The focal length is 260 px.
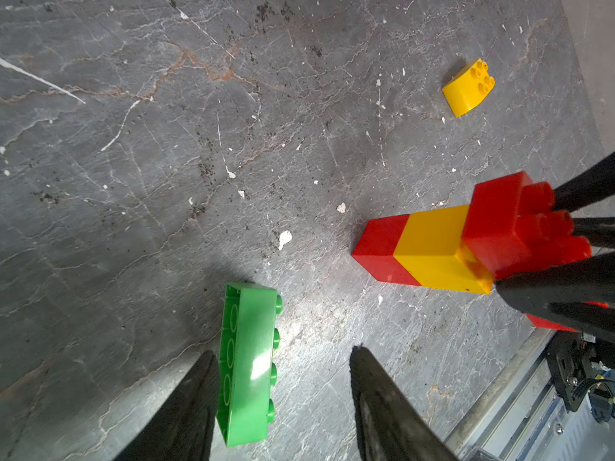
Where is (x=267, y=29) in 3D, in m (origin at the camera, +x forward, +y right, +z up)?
(0.176, -0.028, 0.130)

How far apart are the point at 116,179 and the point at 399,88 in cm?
23.3

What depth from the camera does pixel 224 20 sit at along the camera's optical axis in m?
0.16

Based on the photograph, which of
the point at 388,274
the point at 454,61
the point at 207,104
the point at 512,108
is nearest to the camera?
the point at 207,104

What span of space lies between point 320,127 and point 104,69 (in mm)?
133

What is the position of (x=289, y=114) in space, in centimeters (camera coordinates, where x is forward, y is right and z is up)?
(18.0, -1.3, 7.5)

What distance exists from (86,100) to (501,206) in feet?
0.64

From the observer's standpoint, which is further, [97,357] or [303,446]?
[303,446]

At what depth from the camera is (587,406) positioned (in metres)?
0.36

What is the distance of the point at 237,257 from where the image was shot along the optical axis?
0.505ft

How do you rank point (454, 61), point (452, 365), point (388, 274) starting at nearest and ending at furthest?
point (388, 274)
point (452, 365)
point (454, 61)

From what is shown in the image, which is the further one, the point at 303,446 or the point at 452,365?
the point at 452,365

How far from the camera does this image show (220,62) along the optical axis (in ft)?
0.52

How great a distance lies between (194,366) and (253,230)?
87 millimetres

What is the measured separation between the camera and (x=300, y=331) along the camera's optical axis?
171 mm

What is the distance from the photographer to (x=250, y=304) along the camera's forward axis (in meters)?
0.12

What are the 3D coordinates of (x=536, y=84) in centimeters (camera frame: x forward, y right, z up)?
(38.4, 31.2, 18.9)

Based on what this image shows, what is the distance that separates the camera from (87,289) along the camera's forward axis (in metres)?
0.12

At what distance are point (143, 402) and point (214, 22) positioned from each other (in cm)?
20.5

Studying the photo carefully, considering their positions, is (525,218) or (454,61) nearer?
(525,218)

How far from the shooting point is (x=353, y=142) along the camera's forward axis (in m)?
0.21

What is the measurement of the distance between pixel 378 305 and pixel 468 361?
117 millimetres

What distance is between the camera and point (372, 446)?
0.08 m
